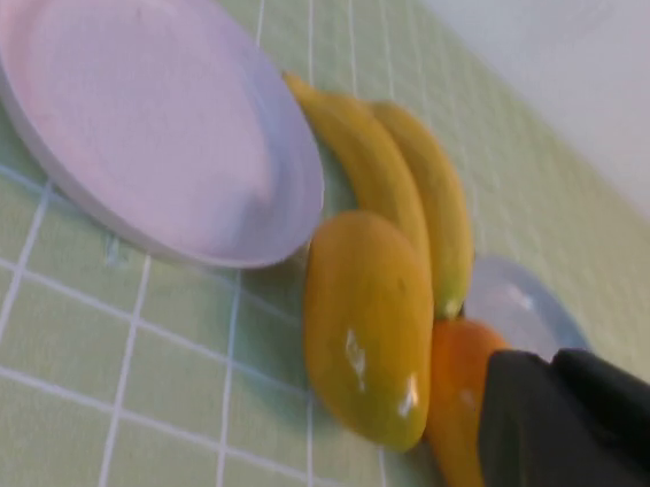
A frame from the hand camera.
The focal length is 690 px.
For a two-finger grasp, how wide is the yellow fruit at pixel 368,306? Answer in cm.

around 5.7cm

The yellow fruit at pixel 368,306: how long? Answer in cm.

around 11.0cm

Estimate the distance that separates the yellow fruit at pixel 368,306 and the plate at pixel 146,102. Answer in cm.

around 14.9cm

